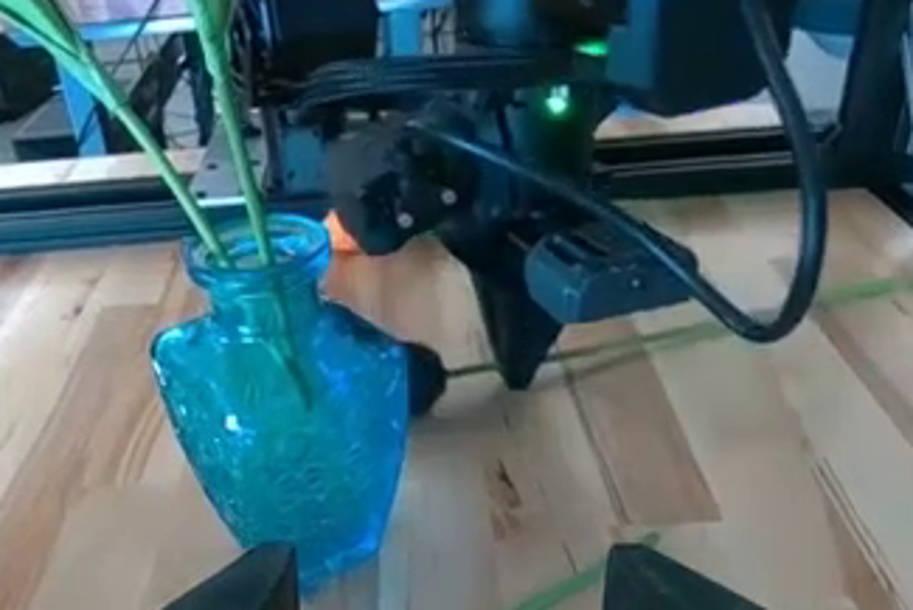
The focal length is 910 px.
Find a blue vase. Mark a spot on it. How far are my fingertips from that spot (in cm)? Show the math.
Where the fingertips would meet: pixel (464, 592), depth ≈ 11.0 cm
Blue vase: pixel (276, 369), depth ≈ 28.7 cm
Forward = object depth - fingertip depth = 28.7 - 11.0 = 17.7 cm
Right of the fingertips ≈ -4.3 cm
Down from the fingertips ≈ -3.9 cm
Total distance = √(forward² + right² + down²) = √(17.7² + (-4.3)² + (-3.9)²) = 18.6 cm
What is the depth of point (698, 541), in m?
0.341
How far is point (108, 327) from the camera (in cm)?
52.2
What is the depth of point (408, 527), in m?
0.363
